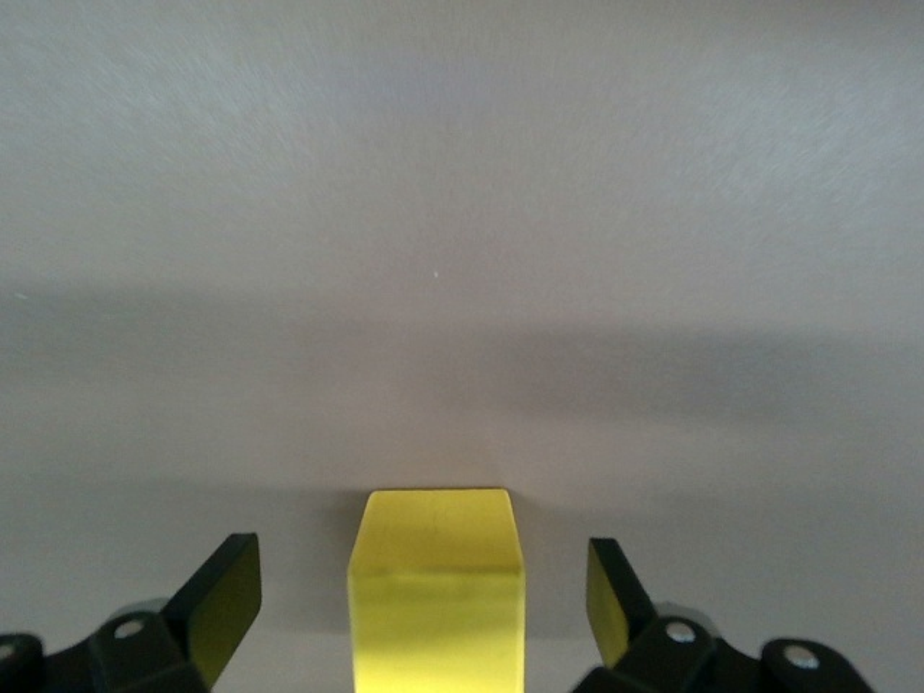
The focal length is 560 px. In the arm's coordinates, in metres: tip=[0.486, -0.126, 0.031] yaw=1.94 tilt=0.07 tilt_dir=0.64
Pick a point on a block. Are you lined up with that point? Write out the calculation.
Block: at (438, 576)
Spot straight below the gripper: (428, 552)
Error right in the picture ~ 0.002 m
Error up in the picture ~ -0.002 m
Picture right, in the arm's axes = (cos(yaw), sin(yaw)) = (cos(1.94), sin(1.94)) = (-0.361, 0.933)
Picture up, in the arm's axes = (-sin(yaw), cos(yaw)) = (-0.933, -0.361)
Move = error right * picture right + error up * picture up = 0.002 * (-0.361, 0.933) + (-0.002) * (-0.933, -0.361) = (0.001, 0.003) m
Goal = tip + move = (0.486, -0.126) + (0.001, 0.003) = (0.487, -0.123) m
Distance to move = sqrt(0.001**2 + 0.003**2) = 0.003 m
Lined up (within 0.02 m)? 0.003 < 0.02, so yes
